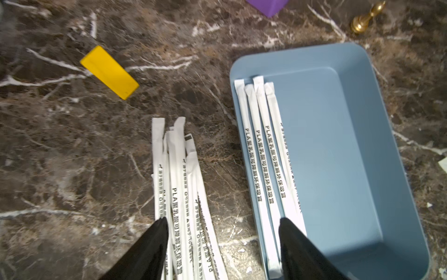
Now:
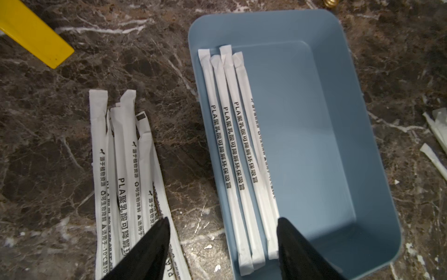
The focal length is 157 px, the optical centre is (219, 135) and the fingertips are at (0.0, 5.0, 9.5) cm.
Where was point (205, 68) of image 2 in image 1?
[240, 96]
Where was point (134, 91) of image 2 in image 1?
[184, 118]
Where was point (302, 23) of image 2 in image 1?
[329, 55]
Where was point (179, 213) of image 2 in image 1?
[217, 219]
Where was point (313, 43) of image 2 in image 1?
[339, 69]
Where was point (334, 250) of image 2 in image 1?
[359, 264]
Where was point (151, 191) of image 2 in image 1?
[197, 200]
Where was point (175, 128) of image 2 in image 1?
[215, 147]
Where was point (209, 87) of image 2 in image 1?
[244, 113]
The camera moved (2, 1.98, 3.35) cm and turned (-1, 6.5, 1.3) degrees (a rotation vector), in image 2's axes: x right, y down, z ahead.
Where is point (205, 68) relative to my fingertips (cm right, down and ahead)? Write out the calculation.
Same point in image 1: (240, 96)
Lens distortion: small
Without the rotation = (240, 96) rotated by (1, -6.5, -1.3) degrees = (221, 93)
Disparity in y = 93 - 68 = 25 px
Pixels from centre = 93 - 135 = -42 px
Depth = (focal length * move down - pixels from centre * move ahead) / disparity = (157 * 1.98 - (-42) * 3.35) / 25 = (310.86 - (-140.7)) / 25 = 451.56 / 25 = 18.1 cm
Right of the camera: about -1.6 cm
Down from the camera: about -7.3 cm
From the fingertips = (right, down, depth) - fingertips = (-1.6, -7.3, 18.1) - (0.0, 5.0, 9.5) = (-1.6, -12.3, 8.6) cm
Between the fingers? no
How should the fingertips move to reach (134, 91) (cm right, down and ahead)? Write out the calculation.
Same point in image 1: (184, 118)
Lens distortion: small
Without the rotation = (184, 118) rotated by (1, -6.5, -1.3) degrees = (164, 116)
Disparity in x = 164 - 134 = 30 px
Pixels from centre = 164 - 219 = -55 px
Depth = (focal length * move right - pixels from centre * move ahead) / disparity = (157 * 2 - (-55) * 3.35) / 30 = (314 - (-184.25)) / 30 = 498.25 / 30 = 16.6 cm
Right of the camera: about -9.0 cm
Down from the camera: about -4.4 cm
From the fingertips = (right, down, depth) - fingertips = (-9.0, -4.4, 16.6) - (0.0, 5.0, 9.5) = (-9.0, -9.4, 7.1) cm
Between the fingers? no
